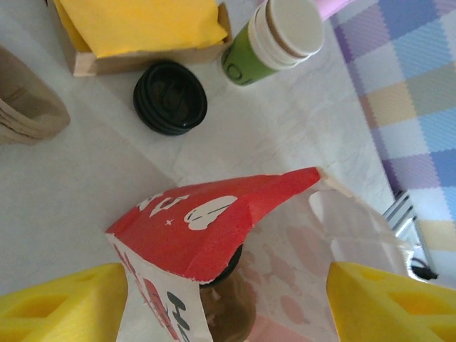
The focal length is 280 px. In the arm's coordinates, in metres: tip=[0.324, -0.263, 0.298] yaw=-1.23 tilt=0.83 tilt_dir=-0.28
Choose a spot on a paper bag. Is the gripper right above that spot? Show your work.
Paper bag: at (168, 228)
Going straight down, the gripper lands at: (185, 266)
Gap right in the picture ≈ 0.019 m (as if seen from straight overhead; perspective puts the point's pixel left of the landing spot)
Gap up in the picture ≈ 0.015 m
Picture right, in the arm's axes = (cos(yaw), sin(yaw)) = (cos(-1.23), sin(-1.23)) = (0.334, -0.942)
Picture up, in the arm's axes = (-sin(yaw), cos(yaw)) = (0.942, 0.334)
Move = gap right · picture right + gap up · picture up = 0.019 · (0.334, -0.942) + 0.015 · (0.942, 0.334) = (0.020, -0.013) m
Goal = tip + move = (0.324, -0.263) + (0.020, -0.013) = (0.344, -0.276) m
Distance to move = √(0.020² + (-0.013)²) = 0.024 m
Lined up (within 0.02 m)? 0.024 ≥ 0.02, so no
